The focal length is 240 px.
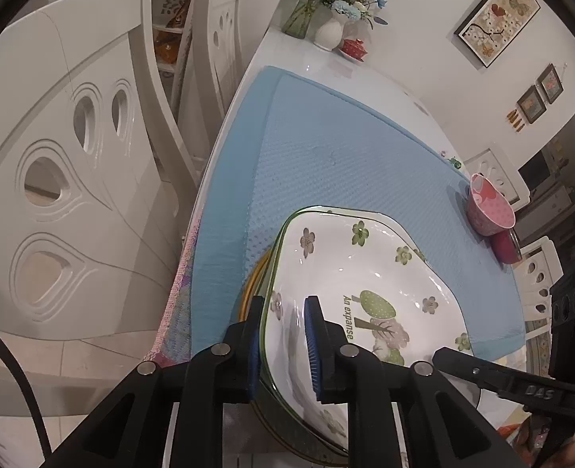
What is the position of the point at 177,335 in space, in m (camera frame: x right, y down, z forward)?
(-0.071, 0.065, 0.136)

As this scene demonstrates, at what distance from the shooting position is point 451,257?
0.316m

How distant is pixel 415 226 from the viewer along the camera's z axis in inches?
12.01

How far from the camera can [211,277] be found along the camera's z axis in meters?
0.163

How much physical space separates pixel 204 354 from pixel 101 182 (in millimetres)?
176

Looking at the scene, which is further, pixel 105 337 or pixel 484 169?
pixel 484 169

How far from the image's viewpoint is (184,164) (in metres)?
0.339

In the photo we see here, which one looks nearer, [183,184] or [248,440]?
[248,440]

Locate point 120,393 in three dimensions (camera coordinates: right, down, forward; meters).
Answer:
(-0.049, 0.046, 0.047)

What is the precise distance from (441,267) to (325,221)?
23.0cm

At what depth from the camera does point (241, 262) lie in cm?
17.9

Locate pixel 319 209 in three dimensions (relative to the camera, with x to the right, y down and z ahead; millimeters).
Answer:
(23, -17, 175)

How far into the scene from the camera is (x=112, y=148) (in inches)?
6.65

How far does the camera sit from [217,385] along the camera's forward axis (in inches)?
2.36

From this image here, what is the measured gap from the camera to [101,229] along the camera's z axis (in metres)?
0.161

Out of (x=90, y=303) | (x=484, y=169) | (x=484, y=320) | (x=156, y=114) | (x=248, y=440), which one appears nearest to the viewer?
(x=248, y=440)

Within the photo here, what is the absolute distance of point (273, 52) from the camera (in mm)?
474

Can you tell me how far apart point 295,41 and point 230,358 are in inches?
34.81

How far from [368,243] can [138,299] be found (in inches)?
9.16

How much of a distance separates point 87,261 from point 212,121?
38.2cm

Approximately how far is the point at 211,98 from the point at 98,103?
0.979 feet

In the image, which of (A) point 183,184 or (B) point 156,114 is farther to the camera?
(A) point 183,184

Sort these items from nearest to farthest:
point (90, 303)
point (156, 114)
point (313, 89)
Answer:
point (90, 303) < point (156, 114) < point (313, 89)
